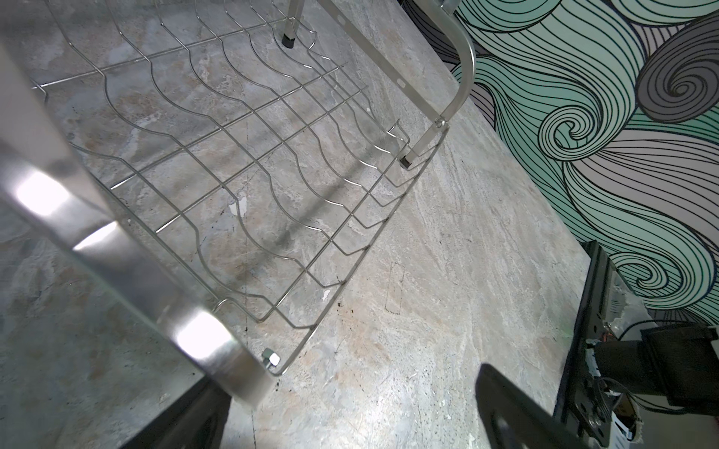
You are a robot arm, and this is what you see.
| farthest of point (317,388) and point (166,42) | point (166,42) |
| closer to viewer point (89,36) vs point (91,290) | point (91,290) |
| depth of point (225,103) | 272 millimetres |
| point (471,210) camera distance | 404 millimetres |
